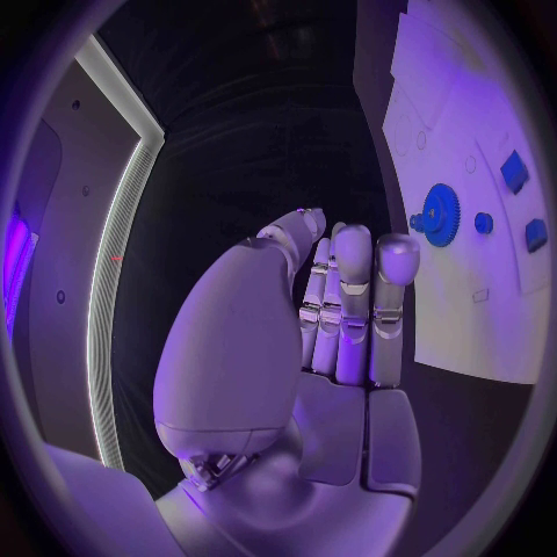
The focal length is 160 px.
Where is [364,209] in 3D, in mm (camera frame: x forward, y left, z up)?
(628, -381, 254)

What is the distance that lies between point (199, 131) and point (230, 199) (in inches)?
29.81

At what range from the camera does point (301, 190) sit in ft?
2.306

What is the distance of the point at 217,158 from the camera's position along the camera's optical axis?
86.3cm

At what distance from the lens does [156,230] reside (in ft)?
3.021

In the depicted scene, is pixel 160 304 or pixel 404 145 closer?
pixel 404 145

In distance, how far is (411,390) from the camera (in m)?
0.177

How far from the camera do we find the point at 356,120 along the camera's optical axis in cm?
67.5

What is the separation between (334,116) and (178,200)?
109.7cm

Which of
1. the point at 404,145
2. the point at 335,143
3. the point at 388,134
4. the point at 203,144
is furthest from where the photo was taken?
the point at 203,144

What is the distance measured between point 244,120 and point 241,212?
617 millimetres

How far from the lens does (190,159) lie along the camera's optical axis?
3.077 ft

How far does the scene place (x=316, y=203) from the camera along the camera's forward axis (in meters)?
0.679

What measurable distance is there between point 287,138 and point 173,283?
0.947 meters

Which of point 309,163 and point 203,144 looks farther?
point 203,144

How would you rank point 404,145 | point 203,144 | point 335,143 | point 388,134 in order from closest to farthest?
point 404,145 → point 388,134 → point 335,143 → point 203,144

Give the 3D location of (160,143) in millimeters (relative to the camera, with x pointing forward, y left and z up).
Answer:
(1092, 1227, 1113)

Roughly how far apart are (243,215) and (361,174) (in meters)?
0.614

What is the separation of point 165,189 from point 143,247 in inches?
15.87

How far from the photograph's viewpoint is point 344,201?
65.3 cm

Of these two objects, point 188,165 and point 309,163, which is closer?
point 309,163

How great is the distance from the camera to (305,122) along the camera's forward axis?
2.432ft

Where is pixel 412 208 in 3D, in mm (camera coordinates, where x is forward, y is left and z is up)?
(195, -216, 94)
